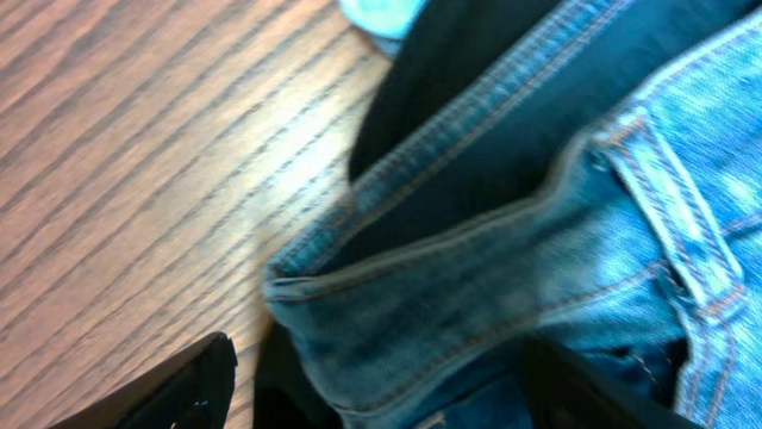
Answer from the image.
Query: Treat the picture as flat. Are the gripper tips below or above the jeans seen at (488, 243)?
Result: below
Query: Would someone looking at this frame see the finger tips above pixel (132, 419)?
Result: yes
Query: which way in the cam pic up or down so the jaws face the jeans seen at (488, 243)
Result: up
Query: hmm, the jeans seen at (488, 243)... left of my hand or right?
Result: right
